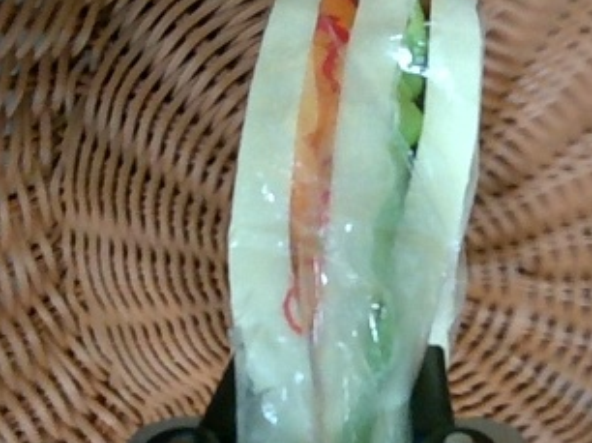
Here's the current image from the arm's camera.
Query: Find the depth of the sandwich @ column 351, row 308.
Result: 0.150m
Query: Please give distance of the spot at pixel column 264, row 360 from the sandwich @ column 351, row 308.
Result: 0.019m
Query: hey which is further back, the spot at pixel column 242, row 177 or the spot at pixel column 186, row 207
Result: the spot at pixel column 186, row 207
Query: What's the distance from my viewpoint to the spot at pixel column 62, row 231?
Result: 0.258m
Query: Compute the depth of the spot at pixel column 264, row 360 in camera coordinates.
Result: 0.149m
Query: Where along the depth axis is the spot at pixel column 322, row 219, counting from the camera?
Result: 0.153m
